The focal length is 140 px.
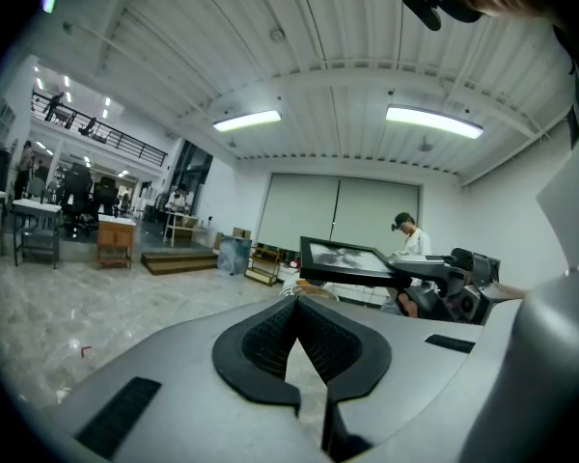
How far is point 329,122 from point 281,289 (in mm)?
3088

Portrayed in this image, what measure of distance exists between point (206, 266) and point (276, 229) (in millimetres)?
1812

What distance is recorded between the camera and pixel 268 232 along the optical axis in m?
3.55

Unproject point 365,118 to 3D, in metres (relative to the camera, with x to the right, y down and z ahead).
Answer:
(1.065, -1.604, 1.592)

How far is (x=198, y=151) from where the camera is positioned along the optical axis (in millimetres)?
4568

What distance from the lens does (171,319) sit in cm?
117.8

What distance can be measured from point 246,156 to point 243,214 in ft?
5.24

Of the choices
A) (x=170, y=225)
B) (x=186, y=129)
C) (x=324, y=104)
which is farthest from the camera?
(x=170, y=225)

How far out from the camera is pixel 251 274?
303.4 centimetres

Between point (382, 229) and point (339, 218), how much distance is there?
36.84 inches

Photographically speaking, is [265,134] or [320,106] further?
[265,134]

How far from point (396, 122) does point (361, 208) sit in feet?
5.77

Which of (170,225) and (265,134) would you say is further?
(170,225)

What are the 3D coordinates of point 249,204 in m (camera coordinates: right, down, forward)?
(-1.028, -0.677, 3.646)

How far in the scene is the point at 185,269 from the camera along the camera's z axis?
2.46m

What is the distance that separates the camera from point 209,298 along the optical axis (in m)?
1.86

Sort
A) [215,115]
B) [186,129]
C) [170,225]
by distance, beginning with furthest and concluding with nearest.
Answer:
[170,225] → [186,129] → [215,115]

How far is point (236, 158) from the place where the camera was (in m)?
3.81

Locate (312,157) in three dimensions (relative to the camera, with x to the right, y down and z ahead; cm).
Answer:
(51.3, -169.2, 309.0)

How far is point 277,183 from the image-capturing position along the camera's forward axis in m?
3.61

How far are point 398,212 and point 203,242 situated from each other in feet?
16.70

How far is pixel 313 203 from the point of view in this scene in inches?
128.28

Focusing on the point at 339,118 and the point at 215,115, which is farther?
the point at 215,115
